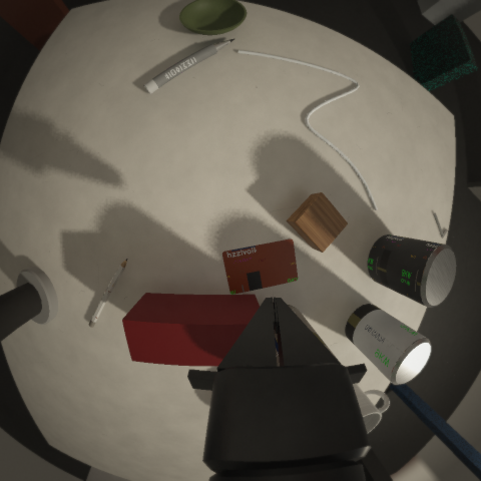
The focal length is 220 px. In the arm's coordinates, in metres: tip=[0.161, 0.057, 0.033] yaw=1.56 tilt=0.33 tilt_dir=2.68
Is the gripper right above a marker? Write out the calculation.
Marker: pixel (183, 65)
Where the gripper would land: (254, 270)
Offset right in the image ≈ -0.091 m
Offset up in the image ≈ 0.256 m
Image right, in the arm's axes = (cos(yaw), sin(yaw)) = (cos(1.56), sin(1.56)) = (0.011, 1.000)
Image up, in the arm's axes = (-sin(yaw), cos(yaw)) = (-1.000, 0.011)
Move = offset right × image right + offset up × image up = -0.091 × (0.011, 1.000) + 0.256 × (-1.000, 0.011) = (-0.257, -0.088) m
New position = tip + move = (0.161, 0.057) + (-0.257, -0.088) = (-0.096, -0.031) m
Length of the move = √((-0.257)² + (-0.088)²) = 0.272 m
Lined up (within 0.02 m)? 0.272 ≥ 0.02, so no
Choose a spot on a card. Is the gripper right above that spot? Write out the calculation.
Card: pixel (261, 266)
Where the gripper would land: (254, 270)
Offset right in the image ≈ 0.008 m
Offset up in the image ≈ 0.005 m
Image right, in the arm's axes = (cos(yaw), sin(yaw)) = (cos(1.56), sin(1.56)) = (0.011, 1.000)
Image up, in the arm's axes = (-sin(yaw), cos(yaw)) = (-1.000, 0.011)
Move = offset right × image right + offset up × image up = 0.008 × (0.011, 1.000) + 0.005 × (-1.000, 0.011) = (-0.005, 0.008) m
New position = tip + move = (0.161, 0.057) + (-0.005, 0.008) = (0.156, 0.065) m
Length of the move = √((-0.005)² + 0.008²) = 0.009 m
Lined up (within 0.02 m)? 0.009 < 0.02, so yes
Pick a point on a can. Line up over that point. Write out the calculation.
Can: pixel (388, 343)
Where the gripper would land: (254, 270)
Offset right in the image ≈ 0.142 m
Offset up in the image ≈ -0.073 m
Image right, in the arm's axes = (cos(yaw), sin(yaw)) = (cos(1.56), sin(1.56)) = (0.011, 1.000)
Image up, in the arm's axes = (-sin(yaw), cos(yaw)) = (-1.000, 0.011)
Move = offset right × image right + offset up × image up = 0.142 × (0.011, 1.000) + (-0.073) × (-1.000, 0.011) = (0.075, 0.141) m
New position = tip + move = (0.161, 0.057) + (0.075, 0.141) = (0.236, 0.198) m
Length of the move = √(0.075² + 0.141²) = 0.160 m
Lined up to begin with (within 0.02 m)? 0.160 ≥ 0.02, so no
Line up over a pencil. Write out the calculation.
Pencil: pixel (107, 293)
Where the gripper would land: (254, 270)
Offset right in the image ≈ -0.189 m
Offset up in the image ≈ -0.027 m
Image right, in the arm's axes = (cos(yaw), sin(yaw)) = (cos(1.56), sin(1.56)) = (0.011, 1.000)
Image up, in the arm's axes = (-sin(yaw), cos(yaw)) = (-1.000, 0.011)
Move = offset right × image right + offset up × image up = -0.189 × (0.011, 1.000) + (-0.027) × (-1.000, 0.011) = (0.025, -0.189) m
New position = tip + move = (0.161, 0.057) + (0.025, -0.189) = (0.186, -0.132) m
Length of the move = √(0.025² + (-0.189)²) = 0.191 m
Lined up to begin with (within 0.02 m)? 0.191 ≥ 0.02, so no
